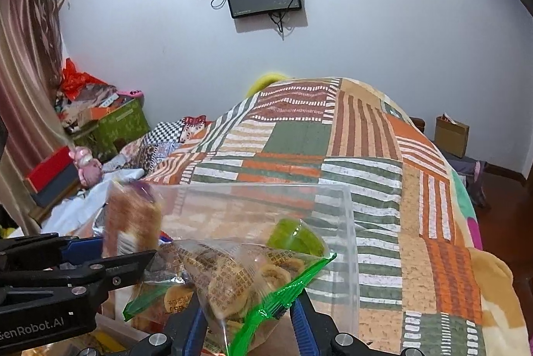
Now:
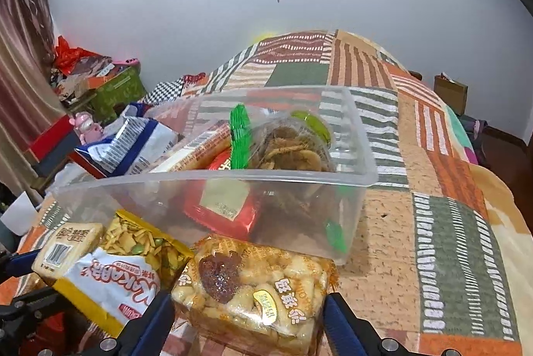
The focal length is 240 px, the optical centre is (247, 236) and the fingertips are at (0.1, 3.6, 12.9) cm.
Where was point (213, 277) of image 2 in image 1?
out of view
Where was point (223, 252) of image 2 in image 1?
out of view
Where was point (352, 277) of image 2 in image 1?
out of view
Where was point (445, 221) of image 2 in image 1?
[433, 343]
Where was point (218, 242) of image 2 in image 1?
out of view
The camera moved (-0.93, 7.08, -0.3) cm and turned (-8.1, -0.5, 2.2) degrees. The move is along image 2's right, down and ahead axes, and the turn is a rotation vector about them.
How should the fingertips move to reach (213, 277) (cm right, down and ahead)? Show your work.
Match in image 1: out of view, so can't triangulate
Depth ≈ 11.4 cm
Right of the camera = (x - centre x) × depth / focal length = (213 - 247) × 11.4 / 240 = -1.6 cm
Down from the camera = (y - centre y) × depth / focal length = (277 - 236) × 11.4 / 240 = 1.9 cm
Offset = (right, down, depth) - fingertips = (-1.6, 1.9, 11.4) - (0.1, 3.6, 12.9) = (-1.7, -1.7, -1.5) cm
Between the fingers? no
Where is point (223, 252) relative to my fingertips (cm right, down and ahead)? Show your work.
Match in image 1: out of view, so can't triangulate
Depth ≈ 12.2 cm
Right of the camera = (x - centre x) × depth / focal length = (223 - 247) × 12.2 / 240 = -1.2 cm
Down from the camera = (y - centre y) × depth / focal length = (252 - 236) × 12.2 / 240 = 0.8 cm
Offset = (right, down, depth) - fingertips = (-1.2, 0.8, 12.2) - (0.1, 3.6, 12.9) = (-1.3, -2.8, -0.7) cm
Between the fingers? no
